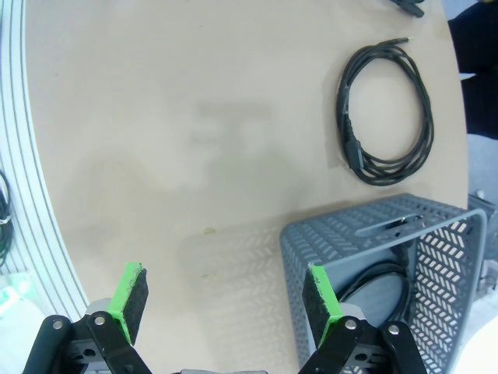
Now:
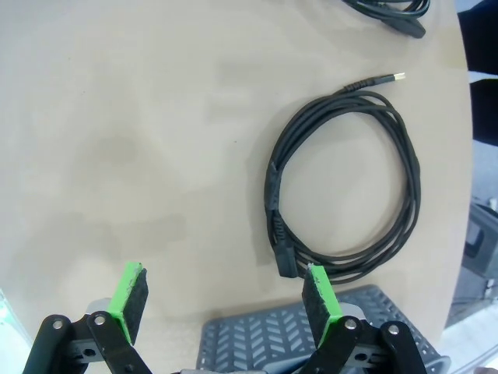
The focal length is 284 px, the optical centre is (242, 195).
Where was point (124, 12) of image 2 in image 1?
out of view
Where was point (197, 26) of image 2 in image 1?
out of view
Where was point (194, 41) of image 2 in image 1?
out of view
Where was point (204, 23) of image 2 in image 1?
out of view
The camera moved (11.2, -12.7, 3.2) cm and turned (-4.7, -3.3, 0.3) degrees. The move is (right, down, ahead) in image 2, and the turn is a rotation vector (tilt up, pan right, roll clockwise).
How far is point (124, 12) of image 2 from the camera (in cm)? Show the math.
In image 1: out of view, so can't triangulate
Depth ≈ 21.7 cm
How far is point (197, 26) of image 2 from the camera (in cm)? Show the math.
In image 1: out of view, so can't triangulate
Depth ≈ 21.3 cm
